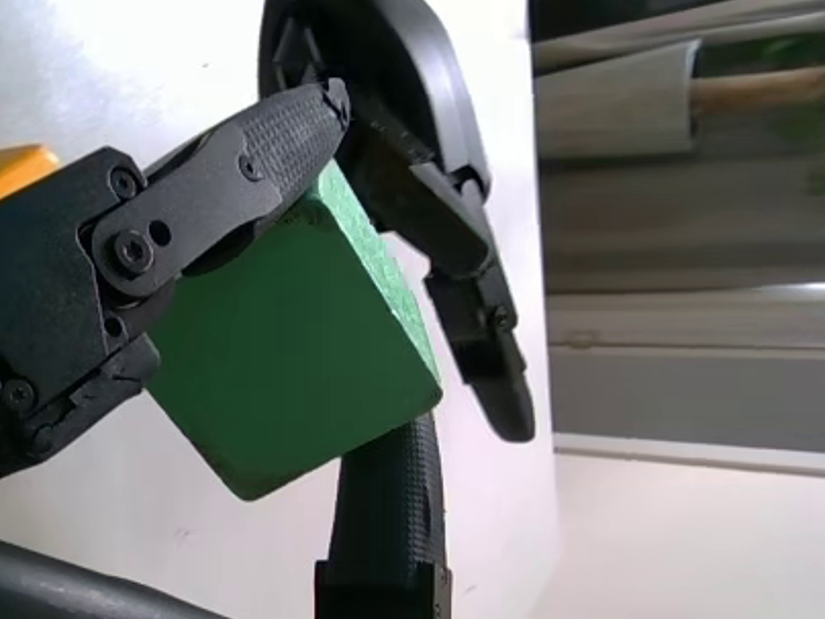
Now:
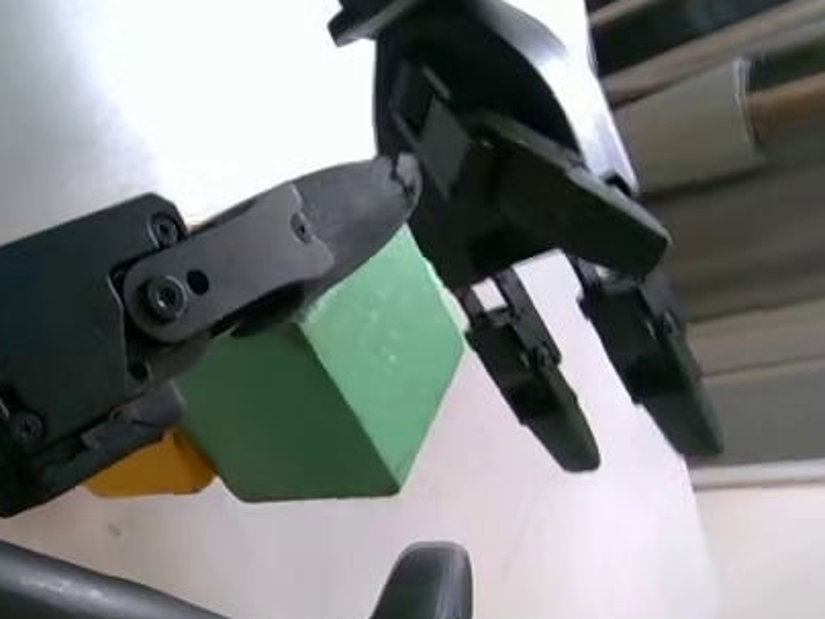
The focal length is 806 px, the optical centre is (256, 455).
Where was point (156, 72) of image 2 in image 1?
out of view
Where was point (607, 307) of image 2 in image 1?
[448, 290]
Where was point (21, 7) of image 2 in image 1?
out of view
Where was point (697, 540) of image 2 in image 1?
[551, 500]
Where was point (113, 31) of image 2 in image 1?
out of view
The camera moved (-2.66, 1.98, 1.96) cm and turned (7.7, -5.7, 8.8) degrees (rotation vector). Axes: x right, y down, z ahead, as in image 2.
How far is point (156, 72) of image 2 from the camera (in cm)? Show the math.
In image 1: out of view, so can't triangulate
Depth by eye ≈ 32.8 cm
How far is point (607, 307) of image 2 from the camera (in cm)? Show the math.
In image 1: (448, 290)
Lens distortion: small
Corrected for the turn = (448, 290) rotated by (-7.7, 5.7, -8.8) degrees = (510, 364)
Shift in x = 510 − 607 = -97 px
Pixels from centre = 510 − 256 = 254 px
Depth = (focal length × move right − pixels from centre × move ahead) ÷ shift = (806 × (-2.66) − 254 × 1.96) ÷ (-97) = (-2143.96 − 497.84) ÷ (-97) = -2641.8 ÷ (-97) = 27.2 cm
